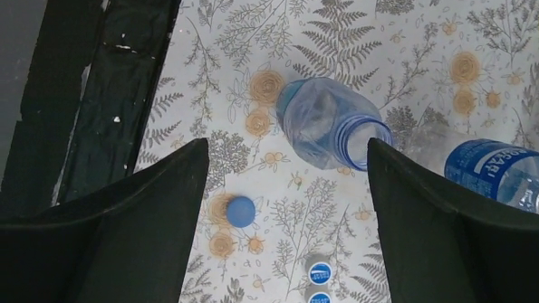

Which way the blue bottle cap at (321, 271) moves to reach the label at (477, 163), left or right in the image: right.
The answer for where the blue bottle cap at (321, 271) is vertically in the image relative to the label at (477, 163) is down.
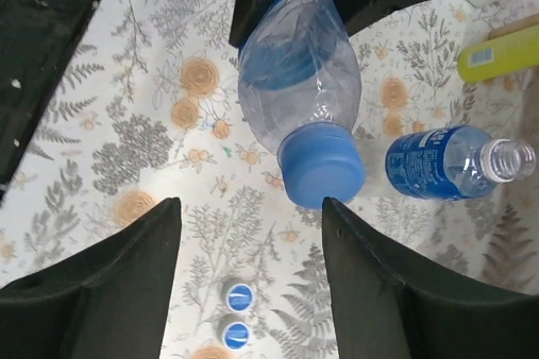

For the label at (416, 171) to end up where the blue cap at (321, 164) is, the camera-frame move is 10.7 centimetres left, 1.0 centimetres up and 18.1 centimetres back.
